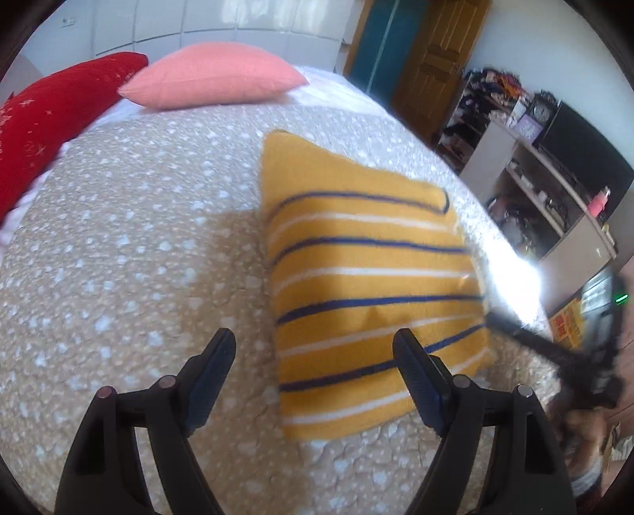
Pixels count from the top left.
- Work out how far point x=312, y=82 is from the camera's viewpoint. Roughly is fine.
- 688 mm.
- Could you estimate how far point x=383, y=72 is from the camera? Roughly is fine.
- 2207 mm.
- the depth at point x=480, y=161? Roughly is fine.
- 1251 mm.
- Identify the one closer to the camera: point x=224, y=427 or point x=264, y=342.
- Point x=224, y=427.
- Compare the depth of point x=272, y=335 and point x=451, y=388; which is closer to the camera?
- Point x=451, y=388.
